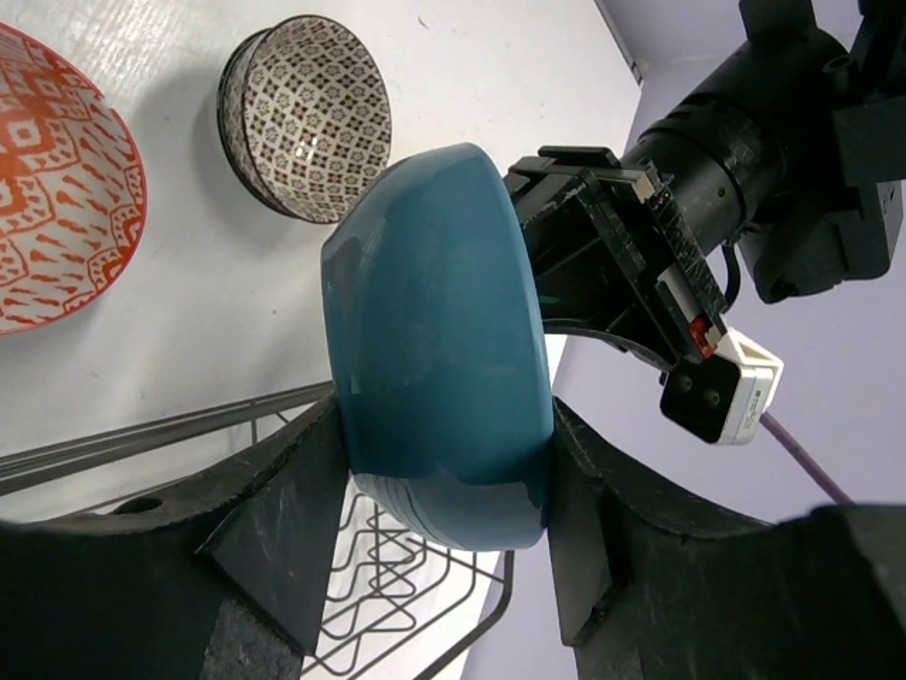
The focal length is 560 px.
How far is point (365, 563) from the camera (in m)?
0.51
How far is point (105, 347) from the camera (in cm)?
32.8
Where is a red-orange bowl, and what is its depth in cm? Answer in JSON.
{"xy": [50, 199], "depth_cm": 25.0}
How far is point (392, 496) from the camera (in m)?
0.13
